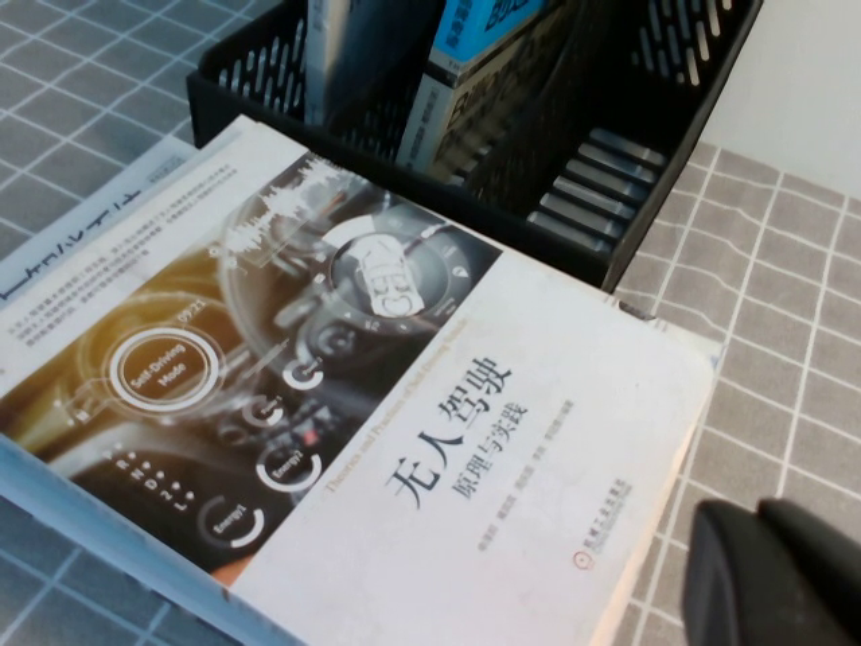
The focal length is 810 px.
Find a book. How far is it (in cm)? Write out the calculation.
Position in the image: (327, 413)
Endpoints: (41, 280), (635, 571)
Span in pixels = √((635 - 41)² + (571 - 280)²) = 661 px
Real span ≈ 24.3 cm
Depth = focal length × real span / span in pixels = 810 × 24.3 / 661 = 29.8 cm
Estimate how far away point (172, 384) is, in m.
0.296
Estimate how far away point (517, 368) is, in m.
0.322
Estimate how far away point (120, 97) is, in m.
0.542
